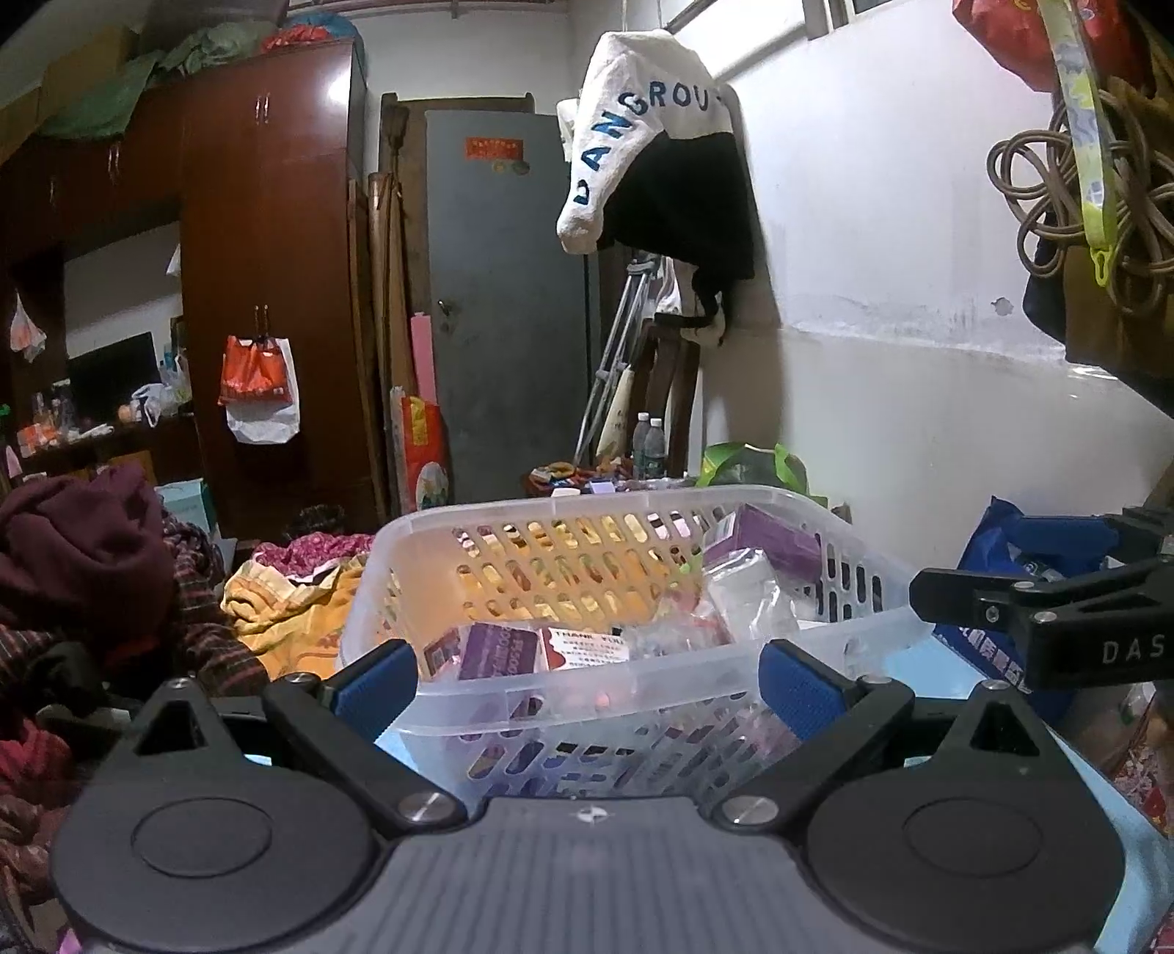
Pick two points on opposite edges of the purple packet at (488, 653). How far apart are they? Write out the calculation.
Physical span ≈ 3.2 cm
Endpoints: (463, 650), (535, 660)
Span in the image = √((535 − 463)² + (660 − 650)²) = 73 px
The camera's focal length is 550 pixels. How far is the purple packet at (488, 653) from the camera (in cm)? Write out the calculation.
Depth = focal length × physical span ÷ span in the image = 550 × 3.2 ÷ 73 = 24.1 cm
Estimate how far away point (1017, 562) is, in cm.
56.5
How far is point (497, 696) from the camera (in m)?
0.186
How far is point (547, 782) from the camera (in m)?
0.231
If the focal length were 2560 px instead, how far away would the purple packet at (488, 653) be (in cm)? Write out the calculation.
Depth = focal length × physical span ÷ span in the image = 2560 × 3.2 ÷ 73 = 112.2 cm
